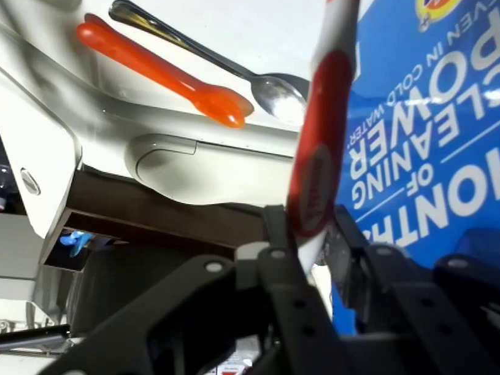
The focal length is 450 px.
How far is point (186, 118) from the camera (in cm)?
43.1
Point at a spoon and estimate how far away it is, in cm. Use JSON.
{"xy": [322, 131], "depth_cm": 14.1}
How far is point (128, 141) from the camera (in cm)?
46.6
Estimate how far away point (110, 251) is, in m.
0.584
